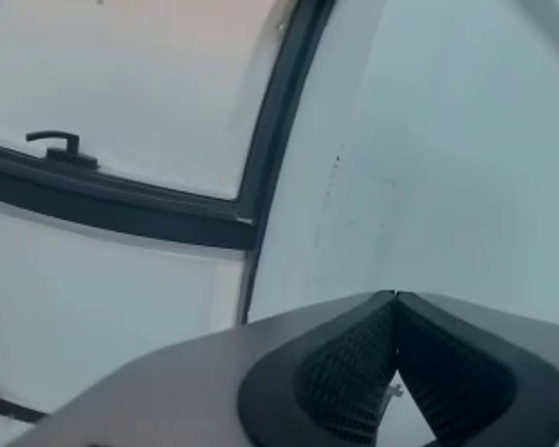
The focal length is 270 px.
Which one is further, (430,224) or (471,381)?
(430,224)

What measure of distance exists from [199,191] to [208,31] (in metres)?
0.356

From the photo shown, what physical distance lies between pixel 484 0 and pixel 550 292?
1082 mm

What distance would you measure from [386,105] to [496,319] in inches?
12.87

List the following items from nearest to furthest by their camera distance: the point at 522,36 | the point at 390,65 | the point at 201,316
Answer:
the point at 390,65 < the point at 522,36 < the point at 201,316

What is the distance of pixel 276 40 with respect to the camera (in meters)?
0.563

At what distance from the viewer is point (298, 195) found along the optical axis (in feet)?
1.513

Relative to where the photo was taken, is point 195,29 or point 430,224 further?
point 195,29

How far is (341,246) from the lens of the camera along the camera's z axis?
392 mm

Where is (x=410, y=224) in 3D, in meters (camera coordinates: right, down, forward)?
(0.232, 0.009, 0.463)

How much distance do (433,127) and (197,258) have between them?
61.7cm

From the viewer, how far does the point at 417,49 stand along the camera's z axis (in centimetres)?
29.9

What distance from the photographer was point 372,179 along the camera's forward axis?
0.363m

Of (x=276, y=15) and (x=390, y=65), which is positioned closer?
(x=390, y=65)

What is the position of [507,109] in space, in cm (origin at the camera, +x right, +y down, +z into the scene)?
(48.9, -24.4, 41.8)

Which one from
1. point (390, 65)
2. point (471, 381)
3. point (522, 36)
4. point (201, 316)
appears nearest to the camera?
point (471, 381)

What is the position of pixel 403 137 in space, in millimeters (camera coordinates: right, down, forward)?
(171, -121, 349)

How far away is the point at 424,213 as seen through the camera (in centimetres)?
46.3

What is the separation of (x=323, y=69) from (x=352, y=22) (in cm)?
10.2

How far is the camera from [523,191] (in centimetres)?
52.0

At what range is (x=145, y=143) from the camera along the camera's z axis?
0.611 metres

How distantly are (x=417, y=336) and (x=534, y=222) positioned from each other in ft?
2.757

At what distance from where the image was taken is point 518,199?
0.522 metres
